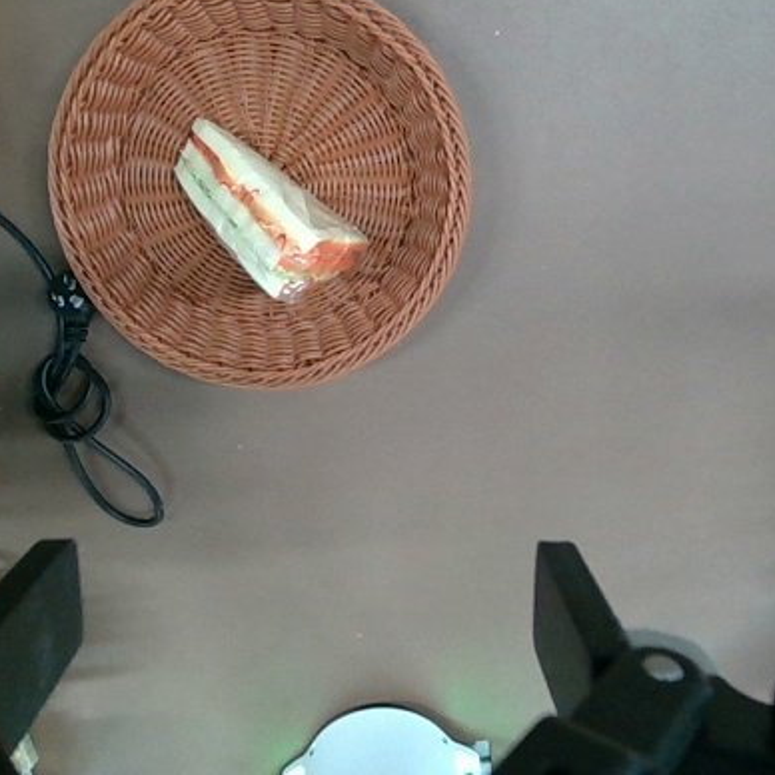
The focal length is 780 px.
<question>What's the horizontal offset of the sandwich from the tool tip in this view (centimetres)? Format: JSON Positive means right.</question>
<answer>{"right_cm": -5}</answer>
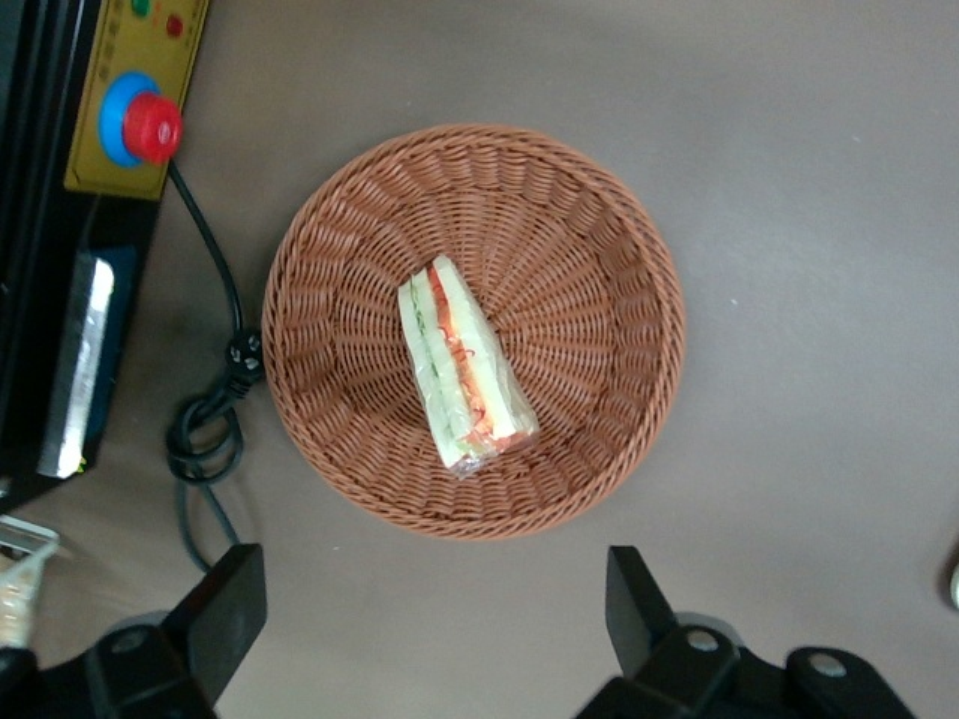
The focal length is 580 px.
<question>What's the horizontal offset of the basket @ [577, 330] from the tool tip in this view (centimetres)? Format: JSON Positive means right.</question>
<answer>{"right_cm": 8}</answer>
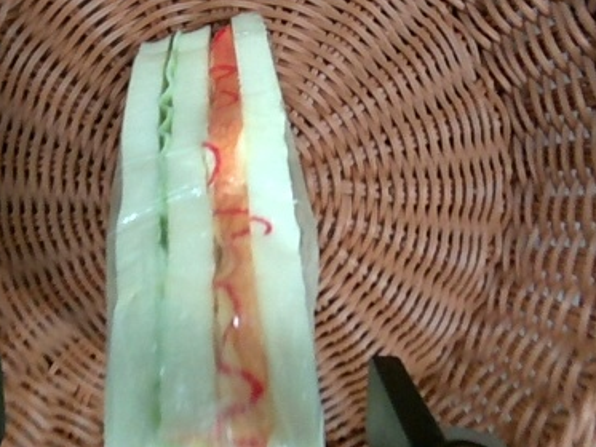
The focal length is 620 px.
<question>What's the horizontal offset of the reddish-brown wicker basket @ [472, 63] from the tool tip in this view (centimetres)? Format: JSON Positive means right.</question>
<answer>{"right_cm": 10}</answer>
